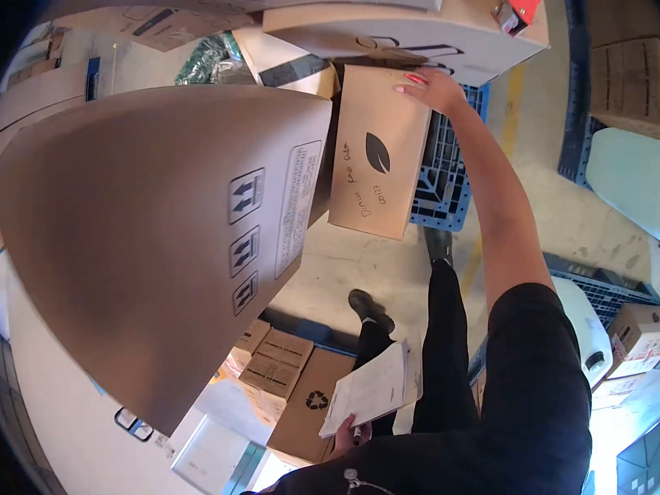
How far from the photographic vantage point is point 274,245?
326mm

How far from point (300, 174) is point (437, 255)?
2.459 feet

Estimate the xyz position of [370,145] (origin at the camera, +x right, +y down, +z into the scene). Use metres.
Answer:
(0.080, -0.207, 0.482)

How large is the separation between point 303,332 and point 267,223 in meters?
1.205

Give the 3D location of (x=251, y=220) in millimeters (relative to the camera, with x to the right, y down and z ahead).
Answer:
(-80, -27, 247)

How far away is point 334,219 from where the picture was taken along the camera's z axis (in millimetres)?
594

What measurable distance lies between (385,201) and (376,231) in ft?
0.252

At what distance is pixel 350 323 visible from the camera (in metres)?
1.334

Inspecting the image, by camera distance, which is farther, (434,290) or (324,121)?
(434,290)

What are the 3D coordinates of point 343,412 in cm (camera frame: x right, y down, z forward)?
(2.5, 43.6, 56.8)

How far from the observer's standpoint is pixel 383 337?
1028 mm

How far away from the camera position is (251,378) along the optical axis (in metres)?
1.008

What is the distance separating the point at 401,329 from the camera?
1.106 metres

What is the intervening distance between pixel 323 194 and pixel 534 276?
22.06 inches

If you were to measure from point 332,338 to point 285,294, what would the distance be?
1.165 feet

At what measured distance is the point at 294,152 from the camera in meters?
0.273

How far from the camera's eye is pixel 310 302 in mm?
1362

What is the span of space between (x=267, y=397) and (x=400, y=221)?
0.952 metres

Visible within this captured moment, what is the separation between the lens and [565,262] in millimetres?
701
